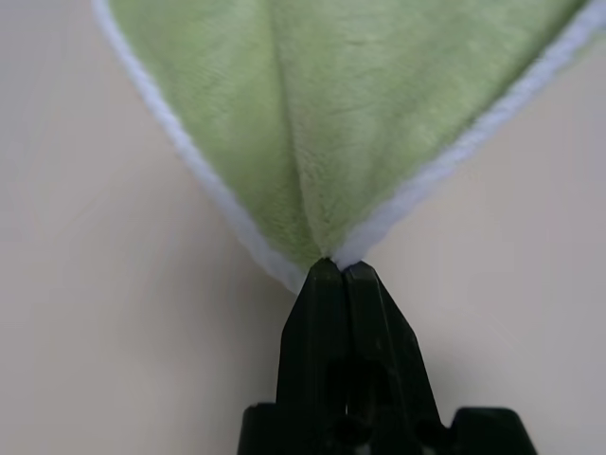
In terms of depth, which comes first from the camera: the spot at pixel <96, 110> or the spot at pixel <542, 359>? spot at pixel <542, 359>
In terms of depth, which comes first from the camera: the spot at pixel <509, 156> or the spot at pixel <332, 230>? spot at pixel <332, 230>
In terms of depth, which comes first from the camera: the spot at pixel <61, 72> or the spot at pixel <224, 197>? spot at pixel <224, 197>
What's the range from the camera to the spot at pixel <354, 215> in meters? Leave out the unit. 0.136
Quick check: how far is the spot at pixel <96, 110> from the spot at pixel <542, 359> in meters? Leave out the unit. 0.226
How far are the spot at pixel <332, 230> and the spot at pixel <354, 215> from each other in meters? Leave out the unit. 0.010
